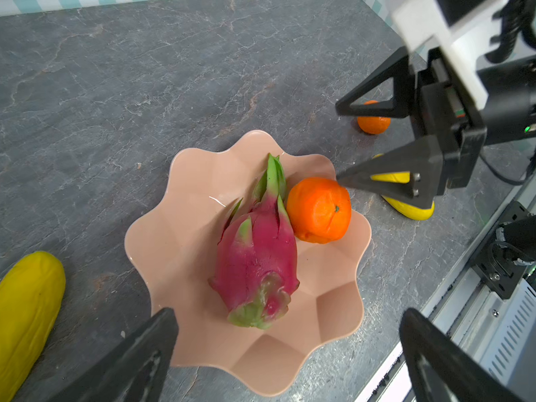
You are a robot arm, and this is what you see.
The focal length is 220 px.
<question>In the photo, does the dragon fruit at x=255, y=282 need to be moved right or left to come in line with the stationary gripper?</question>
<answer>Right.</answer>
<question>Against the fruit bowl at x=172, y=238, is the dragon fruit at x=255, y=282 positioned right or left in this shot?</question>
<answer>Right.</answer>
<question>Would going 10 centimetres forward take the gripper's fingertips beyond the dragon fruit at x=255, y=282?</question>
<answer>Yes.</answer>
